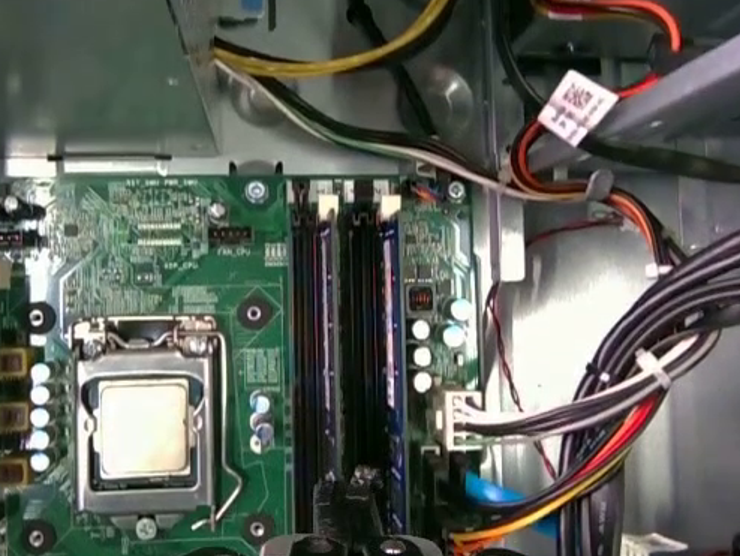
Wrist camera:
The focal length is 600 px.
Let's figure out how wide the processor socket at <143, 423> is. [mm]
roughly 33 mm
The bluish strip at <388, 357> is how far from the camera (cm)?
19.8 cm from the camera.
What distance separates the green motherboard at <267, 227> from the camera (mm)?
It's 214 mm away.
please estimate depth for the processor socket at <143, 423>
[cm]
About 20.1 cm from the camera.
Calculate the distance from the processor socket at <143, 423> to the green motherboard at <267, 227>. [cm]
Straight line: 8.0 cm.
